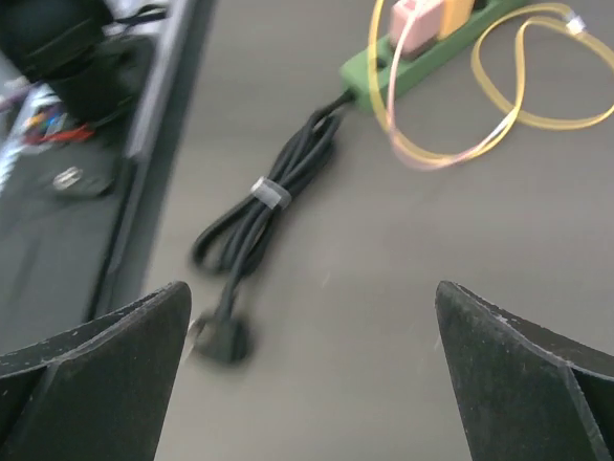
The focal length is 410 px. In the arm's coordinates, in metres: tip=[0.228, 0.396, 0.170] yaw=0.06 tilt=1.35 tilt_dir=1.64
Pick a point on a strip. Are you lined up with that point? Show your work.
Strip: pixel (407, 62)
Going straight down, the gripper lands at: (318, 367)
Offset right in the picture ≈ 0.079 m
Offset up in the picture ≈ 0.260 m
Picture right, in the arm's axes = (cos(yaw), sin(yaw)) = (cos(0.06), sin(0.06)) = (0.998, 0.060)
Picture up, in the arm's axes = (-sin(yaw), cos(yaw)) = (-0.060, 0.998)
Move = offset right · picture right + offset up · picture up = 0.079 · (0.998, 0.060) + 0.260 · (-0.060, 0.998) = (0.063, 0.264) m
Target = tip + move = (0.228, 0.396) + (0.063, 0.264) = (0.291, 0.660) m
Distance to move = √(0.063² + 0.264²) = 0.271 m
Lined up (within 0.02 m)? 0.271 ≥ 0.02, so no
